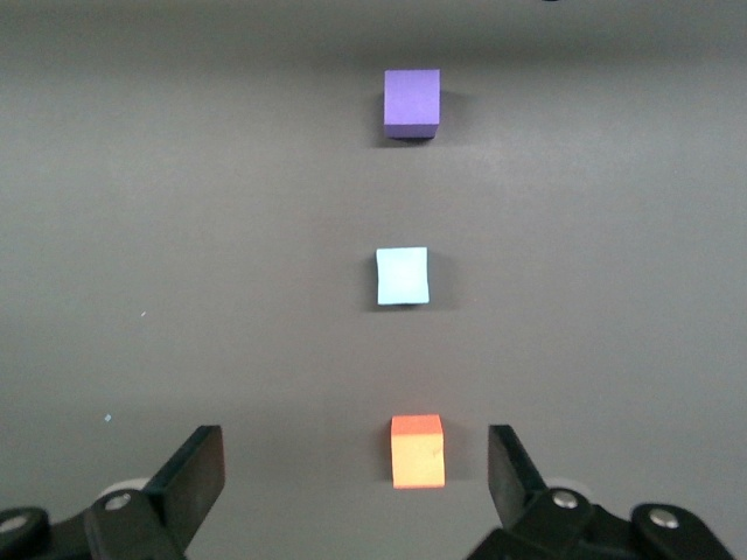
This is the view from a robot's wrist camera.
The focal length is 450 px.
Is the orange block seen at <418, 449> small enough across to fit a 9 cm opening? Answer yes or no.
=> Yes
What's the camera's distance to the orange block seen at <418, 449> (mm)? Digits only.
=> 534
